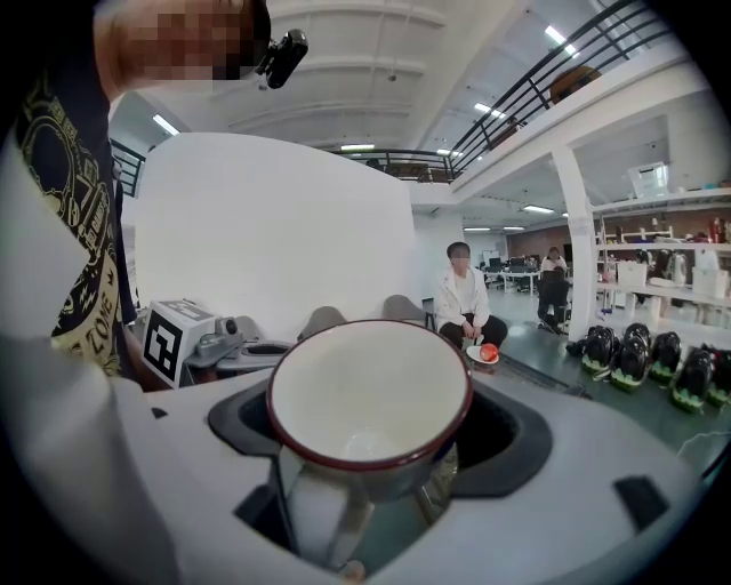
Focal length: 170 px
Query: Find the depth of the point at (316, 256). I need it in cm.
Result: Roughly 165.8 cm.
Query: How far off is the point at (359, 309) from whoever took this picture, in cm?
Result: Roughly 179.2 cm.
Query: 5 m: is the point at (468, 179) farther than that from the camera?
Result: No.
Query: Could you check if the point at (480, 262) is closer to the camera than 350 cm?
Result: No.
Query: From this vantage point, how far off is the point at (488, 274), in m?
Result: Roughly 5.885 m.
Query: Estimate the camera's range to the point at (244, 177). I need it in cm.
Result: Roughly 139.9 cm.
